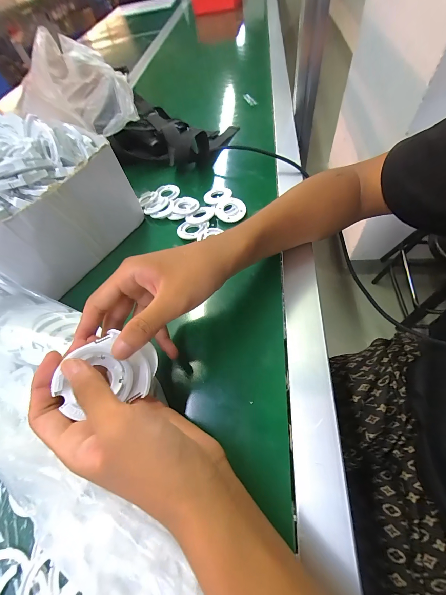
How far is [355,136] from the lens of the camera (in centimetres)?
116.2

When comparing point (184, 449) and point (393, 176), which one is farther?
point (393, 176)

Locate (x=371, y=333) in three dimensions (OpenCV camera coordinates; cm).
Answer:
(74.7, 18.3, 123.8)

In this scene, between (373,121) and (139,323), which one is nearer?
(139,323)

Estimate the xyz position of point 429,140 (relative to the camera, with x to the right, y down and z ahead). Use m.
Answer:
(0.198, -0.150, 0.237)

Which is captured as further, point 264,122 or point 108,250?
point 264,122

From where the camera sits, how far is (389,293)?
1303mm

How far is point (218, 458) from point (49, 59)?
56.2cm

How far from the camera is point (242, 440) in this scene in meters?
0.213

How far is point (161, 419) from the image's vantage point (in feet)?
0.471

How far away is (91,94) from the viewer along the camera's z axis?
394 mm

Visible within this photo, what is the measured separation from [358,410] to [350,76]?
1489mm

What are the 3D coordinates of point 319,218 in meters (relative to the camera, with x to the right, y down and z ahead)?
(0.111, -0.092, 0.285)

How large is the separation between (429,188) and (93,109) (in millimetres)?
480

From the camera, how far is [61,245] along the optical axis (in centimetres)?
29.0

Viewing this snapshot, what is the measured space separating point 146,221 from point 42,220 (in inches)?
6.01

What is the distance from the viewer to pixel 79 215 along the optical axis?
0.294 metres

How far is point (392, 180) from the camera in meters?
0.254

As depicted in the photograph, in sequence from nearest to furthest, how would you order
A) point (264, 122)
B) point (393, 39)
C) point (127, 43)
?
point (264, 122) < point (127, 43) < point (393, 39)

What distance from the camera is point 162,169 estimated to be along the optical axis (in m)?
0.469

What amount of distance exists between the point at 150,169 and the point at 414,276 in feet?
4.054

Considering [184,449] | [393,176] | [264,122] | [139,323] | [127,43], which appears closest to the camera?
[184,449]

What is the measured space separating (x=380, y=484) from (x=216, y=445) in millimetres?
338
